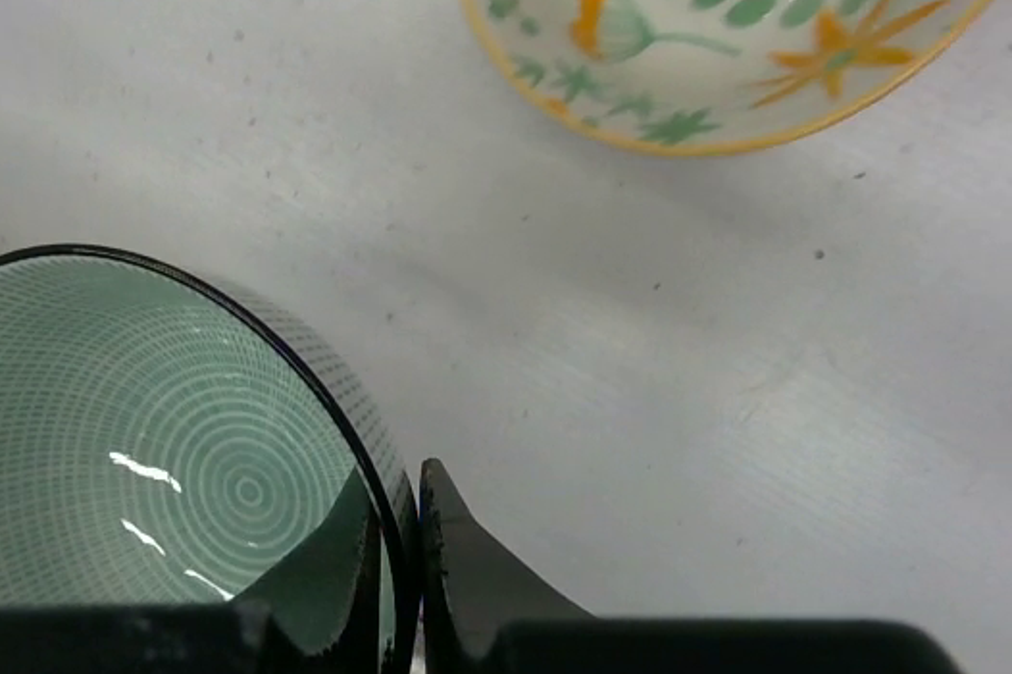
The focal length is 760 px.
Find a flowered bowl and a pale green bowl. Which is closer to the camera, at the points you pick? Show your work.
Flowered bowl: pixel (705, 29), depth ≈ 20.0 cm
Pale green bowl: pixel (129, 474), depth ≈ 17.6 cm
Compare the depths: 17.6 < 20.0
Answer: pale green bowl
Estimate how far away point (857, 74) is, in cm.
15.8
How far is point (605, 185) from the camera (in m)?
0.259
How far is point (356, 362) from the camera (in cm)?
31.0
